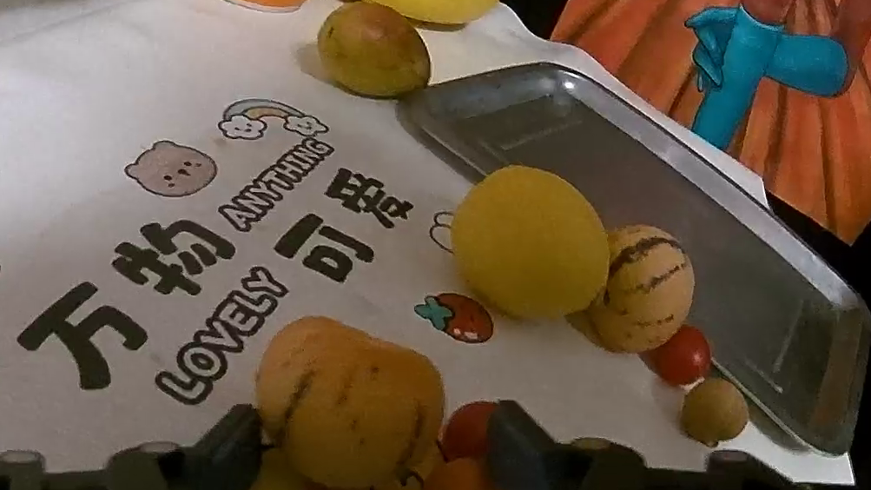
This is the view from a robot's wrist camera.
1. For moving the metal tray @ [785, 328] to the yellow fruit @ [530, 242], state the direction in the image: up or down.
up
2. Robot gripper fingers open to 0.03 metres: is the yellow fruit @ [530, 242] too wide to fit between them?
yes
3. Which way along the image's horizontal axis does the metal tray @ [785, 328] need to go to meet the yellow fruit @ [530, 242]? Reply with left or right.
left
